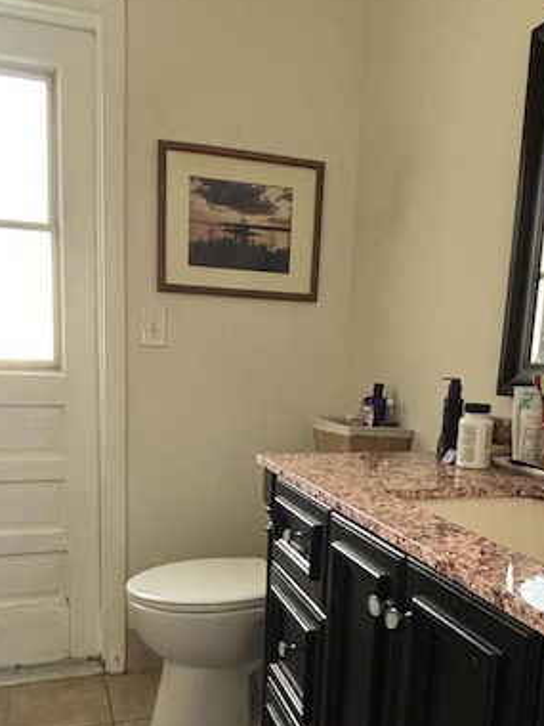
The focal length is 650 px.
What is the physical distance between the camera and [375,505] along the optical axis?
1.02 meters

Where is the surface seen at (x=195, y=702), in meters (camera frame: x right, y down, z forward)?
(-0.22, 0.97, 1.72)

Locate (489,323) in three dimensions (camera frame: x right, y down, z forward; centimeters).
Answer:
(52, -8, 160)

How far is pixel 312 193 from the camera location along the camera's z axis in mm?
2276

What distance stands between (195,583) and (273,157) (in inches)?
54.0

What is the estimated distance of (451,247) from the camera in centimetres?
177

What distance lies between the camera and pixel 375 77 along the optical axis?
7.35 feet

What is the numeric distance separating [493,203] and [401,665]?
1152mm

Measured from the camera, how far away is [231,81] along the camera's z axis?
2.20 meters

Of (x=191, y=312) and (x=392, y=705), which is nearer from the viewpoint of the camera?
(x=392, y=705)

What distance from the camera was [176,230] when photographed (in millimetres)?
2138

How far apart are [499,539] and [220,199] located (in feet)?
4.77

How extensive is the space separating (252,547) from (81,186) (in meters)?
1.30

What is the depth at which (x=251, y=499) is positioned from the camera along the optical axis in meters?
2.24

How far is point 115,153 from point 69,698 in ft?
5.60

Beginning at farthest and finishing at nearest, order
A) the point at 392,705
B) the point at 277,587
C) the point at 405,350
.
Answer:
the point at 405,350, the point at 277,587, the point at 392,705

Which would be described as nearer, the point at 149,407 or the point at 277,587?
the point at 277,587

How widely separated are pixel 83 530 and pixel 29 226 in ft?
3.21

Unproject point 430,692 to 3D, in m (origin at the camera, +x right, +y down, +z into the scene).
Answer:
(0.21, 0.43, 0.79)

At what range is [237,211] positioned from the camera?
86.7 inches

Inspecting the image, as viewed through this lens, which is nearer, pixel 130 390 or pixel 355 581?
pixel 355 581

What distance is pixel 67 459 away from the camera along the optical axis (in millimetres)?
2103

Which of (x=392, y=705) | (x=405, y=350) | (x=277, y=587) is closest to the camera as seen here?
(x=392, y=705)
